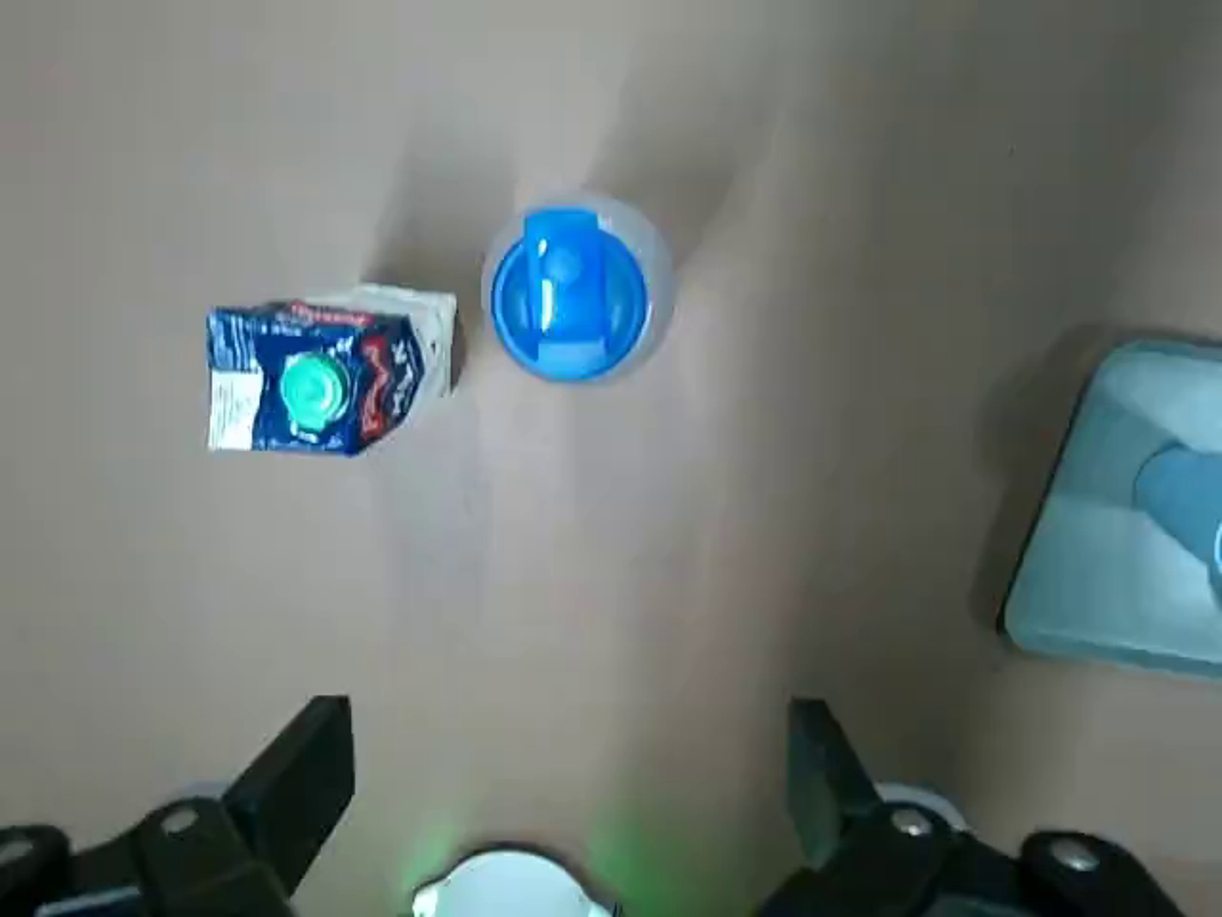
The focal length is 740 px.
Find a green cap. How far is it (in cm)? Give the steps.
Position in the image: (312, 381)
Opposite edges: (314, 354), (314, 430)
Apparent span = 430 − 354 = 76 px
Actual span ≈ 3.8 cm
Depth = focal length × actual span / apparent span = 740 × 3.8 / 76 = 37.0 cm
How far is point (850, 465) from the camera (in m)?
0.564
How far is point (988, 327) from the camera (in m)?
0.528
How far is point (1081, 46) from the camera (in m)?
0.472
